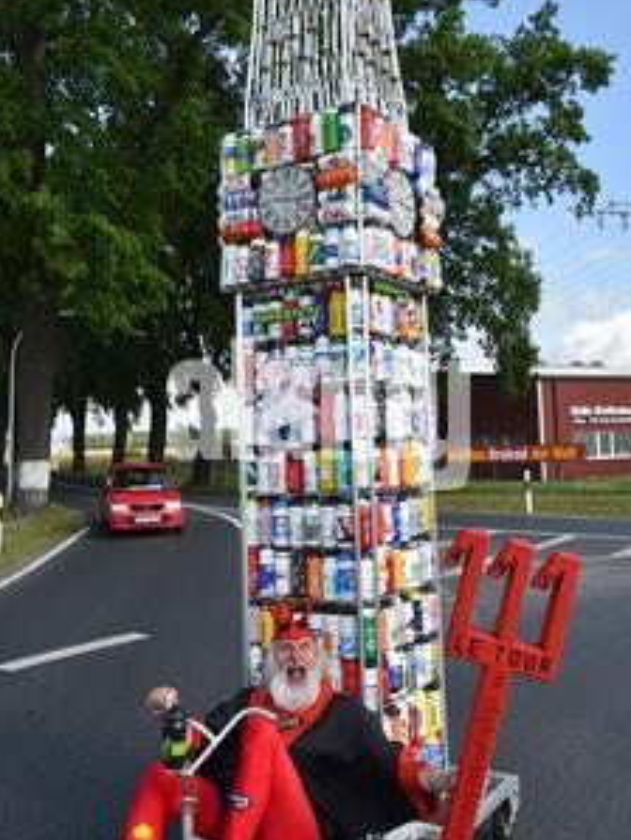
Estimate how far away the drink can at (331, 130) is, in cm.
518.8
